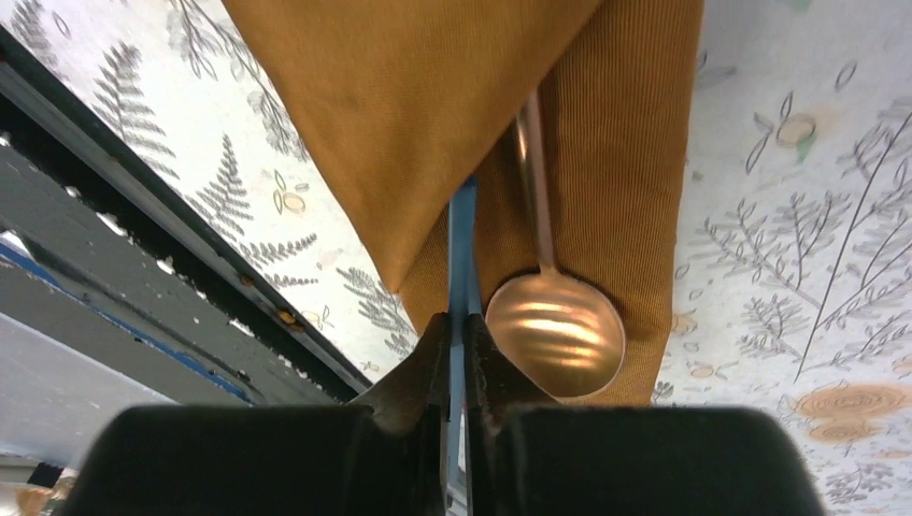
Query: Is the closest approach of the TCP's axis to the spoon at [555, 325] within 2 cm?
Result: No.
